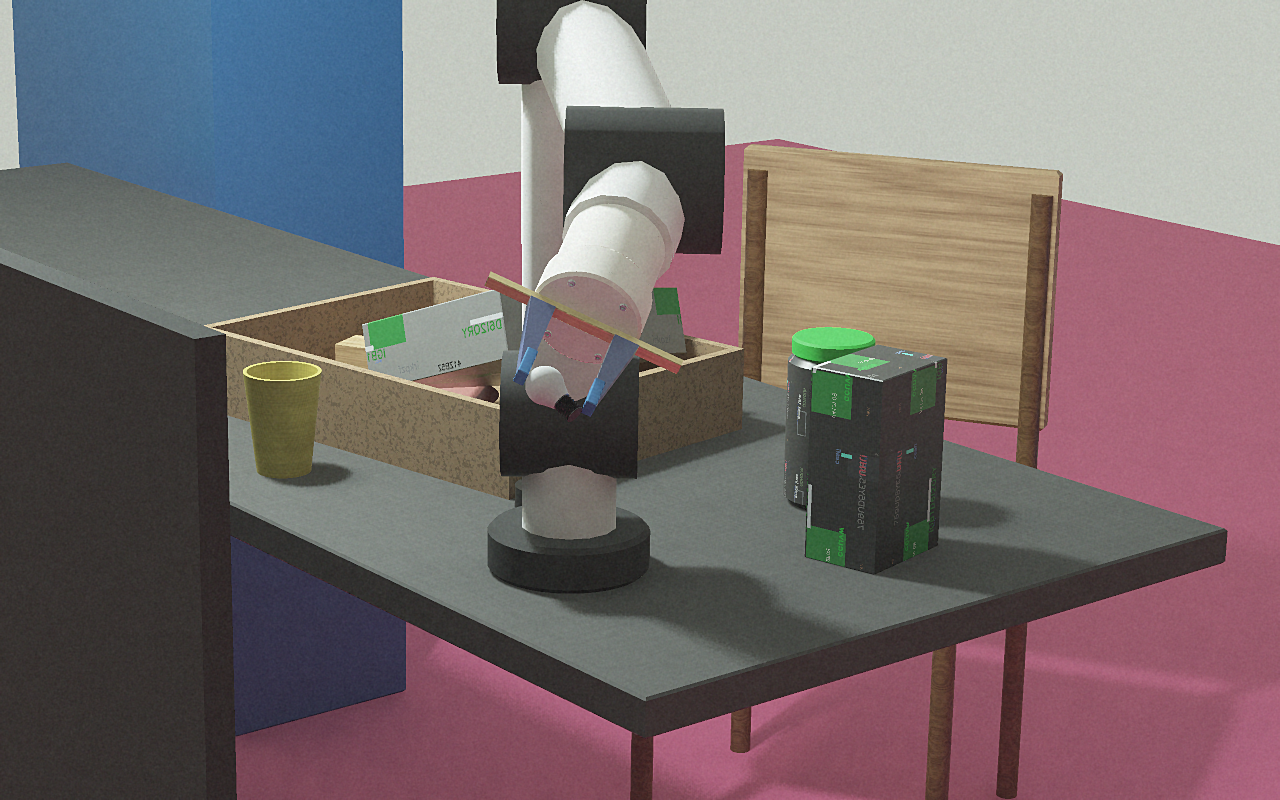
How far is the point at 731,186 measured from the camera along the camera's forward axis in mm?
7719

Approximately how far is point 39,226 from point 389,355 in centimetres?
102.9

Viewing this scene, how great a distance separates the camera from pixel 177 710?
5.028 ft

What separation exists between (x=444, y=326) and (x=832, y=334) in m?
0.341

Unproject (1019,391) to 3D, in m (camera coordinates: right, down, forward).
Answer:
(0.490, -0.011, 3.390)

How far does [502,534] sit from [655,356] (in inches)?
16.22

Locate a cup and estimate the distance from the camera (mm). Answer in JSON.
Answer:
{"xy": [282, 416], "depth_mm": 2182}

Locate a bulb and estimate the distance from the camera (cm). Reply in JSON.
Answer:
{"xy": [551, 392], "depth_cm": 152.4}

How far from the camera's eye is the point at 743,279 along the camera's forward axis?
3.495 meters

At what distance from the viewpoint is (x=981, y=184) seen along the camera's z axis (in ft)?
10.966

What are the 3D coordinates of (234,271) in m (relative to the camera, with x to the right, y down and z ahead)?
(-0.456, -0.144, 2.954)

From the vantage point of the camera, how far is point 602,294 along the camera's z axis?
1.571 meters

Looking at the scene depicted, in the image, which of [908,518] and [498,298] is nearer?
[908,518]

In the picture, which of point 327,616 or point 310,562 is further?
point 327,616

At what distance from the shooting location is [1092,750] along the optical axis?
3.687 metres

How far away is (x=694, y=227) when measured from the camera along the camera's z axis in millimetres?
1667

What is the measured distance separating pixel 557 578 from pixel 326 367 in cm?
43.6

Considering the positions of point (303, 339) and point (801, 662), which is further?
point (303, 339)

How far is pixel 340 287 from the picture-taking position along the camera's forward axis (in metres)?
2.887
